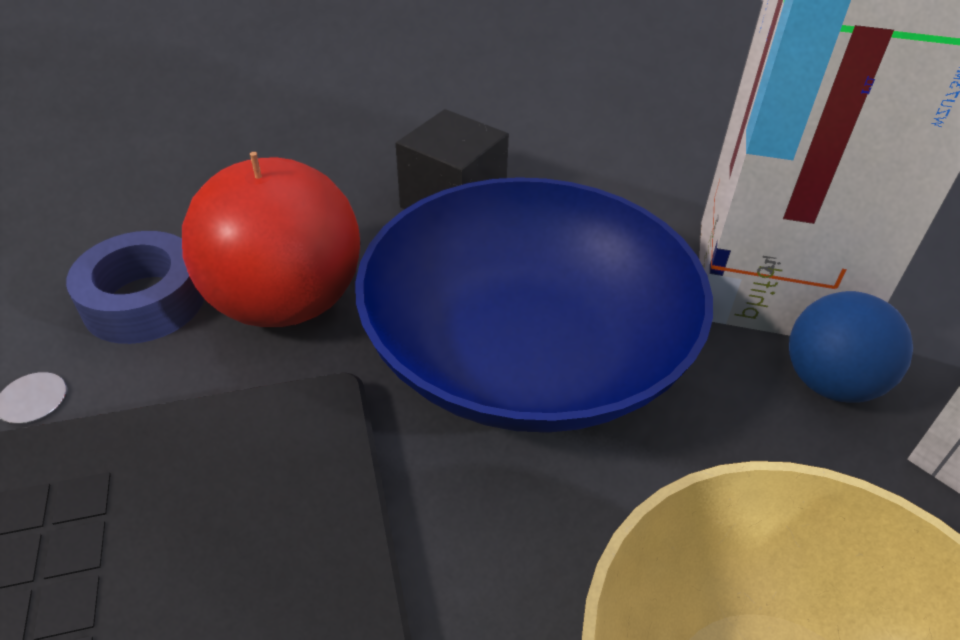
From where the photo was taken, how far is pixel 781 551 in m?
0.233

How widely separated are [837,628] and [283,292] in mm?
217

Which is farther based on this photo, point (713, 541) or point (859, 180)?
point (859, 180)

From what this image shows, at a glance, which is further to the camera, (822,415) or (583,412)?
(822,415)

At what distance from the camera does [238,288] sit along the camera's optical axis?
11.19 inches

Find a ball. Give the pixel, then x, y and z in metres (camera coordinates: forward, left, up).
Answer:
[850,346], at (0.272, -0.133, -0.010)

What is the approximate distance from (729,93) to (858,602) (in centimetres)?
33.9

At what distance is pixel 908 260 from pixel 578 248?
0.429 ft

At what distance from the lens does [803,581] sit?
232 millimetres

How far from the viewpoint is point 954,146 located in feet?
0.827

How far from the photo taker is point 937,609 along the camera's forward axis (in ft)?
0.699

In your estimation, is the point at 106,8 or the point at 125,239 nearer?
the point at 125,239

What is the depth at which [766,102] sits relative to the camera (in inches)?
10.12

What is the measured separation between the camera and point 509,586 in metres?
0.244

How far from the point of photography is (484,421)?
0.254 meters

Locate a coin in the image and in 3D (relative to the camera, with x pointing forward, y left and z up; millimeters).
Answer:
(32,398), at (292, 172, -30)

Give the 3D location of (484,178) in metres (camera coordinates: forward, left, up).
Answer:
(0.364, -0.002, 0.068)

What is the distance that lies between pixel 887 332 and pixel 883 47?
0.322 feet

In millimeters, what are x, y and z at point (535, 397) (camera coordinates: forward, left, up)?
(294, -22, -30)
